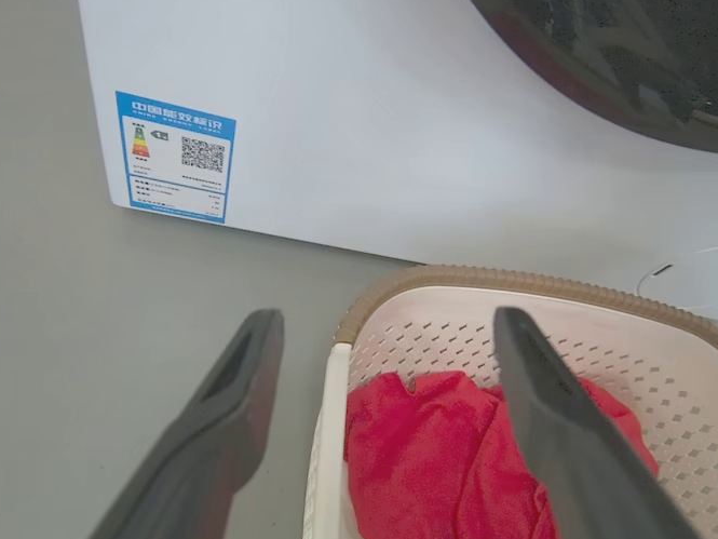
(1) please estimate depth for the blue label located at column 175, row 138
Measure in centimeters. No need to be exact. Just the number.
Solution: 36
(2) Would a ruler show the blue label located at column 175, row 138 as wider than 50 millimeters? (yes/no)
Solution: yes
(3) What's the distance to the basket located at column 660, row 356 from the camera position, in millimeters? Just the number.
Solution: 383
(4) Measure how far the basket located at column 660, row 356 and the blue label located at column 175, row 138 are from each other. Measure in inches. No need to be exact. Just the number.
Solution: 15
